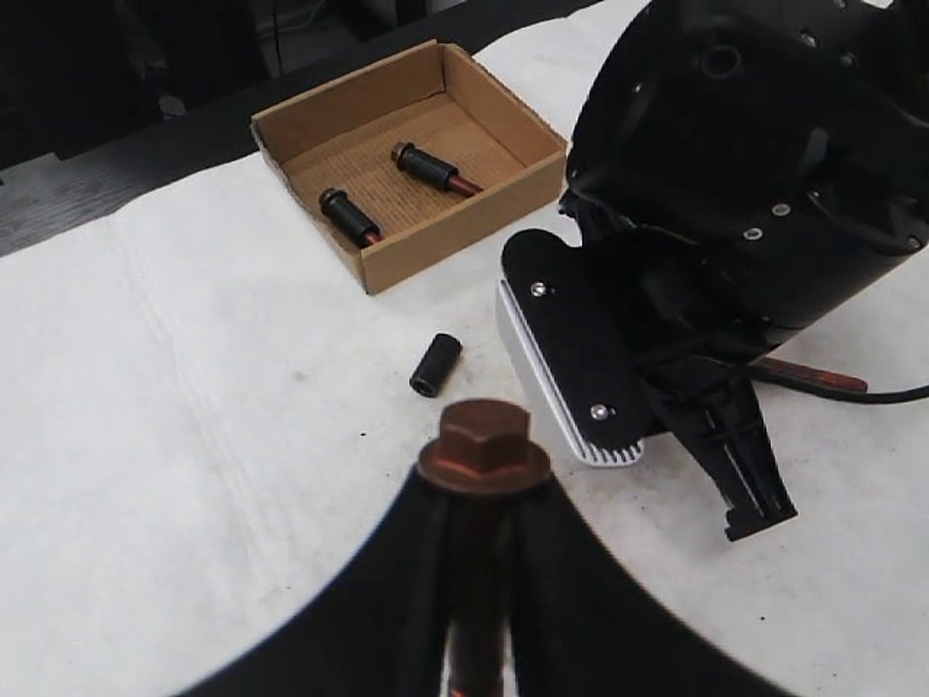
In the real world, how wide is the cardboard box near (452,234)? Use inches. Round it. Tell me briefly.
The cardboard box near (452,234) has a width of 6 in.

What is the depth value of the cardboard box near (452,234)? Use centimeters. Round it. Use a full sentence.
Along the camera's viewing axis, the cardboard box near (452,234) is 44 cm out.

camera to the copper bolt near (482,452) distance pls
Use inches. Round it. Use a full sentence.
The copper bolt near (482,452) appears at a camera distance of 4 in.

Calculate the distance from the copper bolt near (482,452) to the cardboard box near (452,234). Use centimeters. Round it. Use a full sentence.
Measured point to point, the copper bolt near (482,452) and the cardboard box near (452,234) are 35 cm apart.

